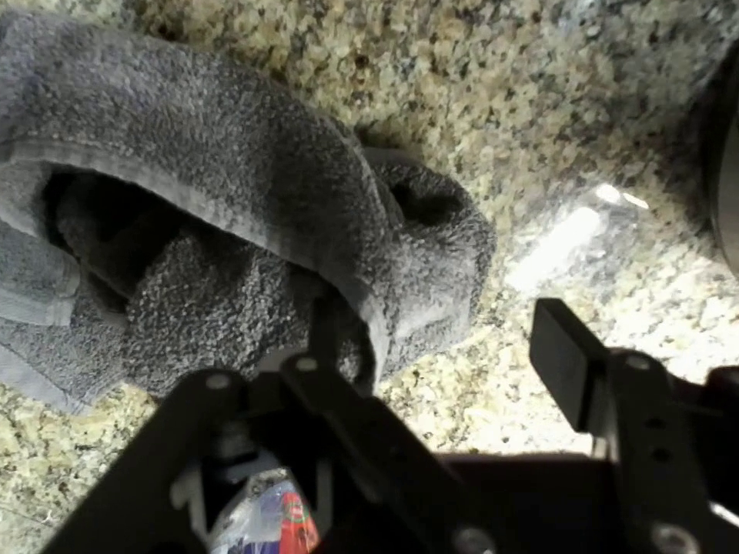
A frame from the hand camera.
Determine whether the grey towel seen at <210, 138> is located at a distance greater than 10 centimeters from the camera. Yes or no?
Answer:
Yes.
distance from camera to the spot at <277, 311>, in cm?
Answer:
18.0
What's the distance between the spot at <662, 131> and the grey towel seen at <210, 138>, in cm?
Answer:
23.6
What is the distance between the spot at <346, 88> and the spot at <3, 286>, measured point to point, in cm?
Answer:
21.3
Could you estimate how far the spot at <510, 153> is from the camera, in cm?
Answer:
30.0
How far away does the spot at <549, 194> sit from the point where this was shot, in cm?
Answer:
31.2
